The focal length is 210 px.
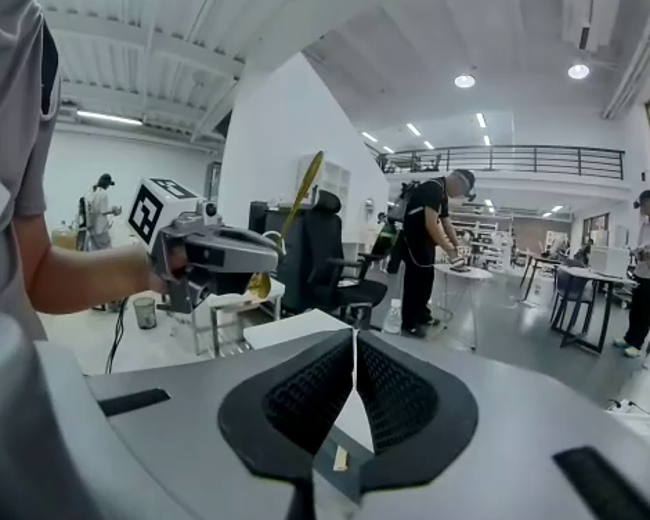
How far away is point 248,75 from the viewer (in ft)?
4.905

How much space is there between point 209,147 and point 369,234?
3.945 meters

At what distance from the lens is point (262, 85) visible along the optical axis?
153.5cm

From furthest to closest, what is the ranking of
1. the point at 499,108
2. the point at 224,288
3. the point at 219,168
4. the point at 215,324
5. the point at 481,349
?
1. the point at 499,108
2. the point at 219,168
3. the point at 481,349
4. the point at 215,324
5. the point at 224,288

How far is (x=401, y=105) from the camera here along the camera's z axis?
5.505 metres

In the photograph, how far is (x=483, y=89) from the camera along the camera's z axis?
3568mm

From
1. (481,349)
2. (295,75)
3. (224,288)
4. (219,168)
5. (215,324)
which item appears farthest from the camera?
(219,168)

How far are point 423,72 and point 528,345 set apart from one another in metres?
6.380

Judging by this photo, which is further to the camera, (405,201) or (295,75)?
(295,75)

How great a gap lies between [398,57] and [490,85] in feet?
8.868

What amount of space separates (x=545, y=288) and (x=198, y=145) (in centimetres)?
791.7

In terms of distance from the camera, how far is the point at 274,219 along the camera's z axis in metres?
1.855

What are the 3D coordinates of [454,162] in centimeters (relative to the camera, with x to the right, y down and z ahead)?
(390.7, -290.6, 512.6)

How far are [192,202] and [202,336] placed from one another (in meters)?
2.082

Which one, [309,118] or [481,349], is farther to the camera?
[309,118]

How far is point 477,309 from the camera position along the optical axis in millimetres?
2305

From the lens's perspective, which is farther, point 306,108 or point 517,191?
point 517,191

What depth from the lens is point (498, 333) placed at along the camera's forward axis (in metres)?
1.669

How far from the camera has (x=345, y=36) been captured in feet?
10.668

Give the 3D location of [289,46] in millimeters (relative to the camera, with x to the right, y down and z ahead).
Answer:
(-356, -1689, 1172)

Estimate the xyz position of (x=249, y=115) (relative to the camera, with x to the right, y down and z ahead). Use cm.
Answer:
(-73.2, -128.1, 160.1)

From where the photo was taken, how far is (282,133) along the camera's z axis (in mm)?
2586

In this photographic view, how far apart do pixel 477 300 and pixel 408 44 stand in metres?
5.665
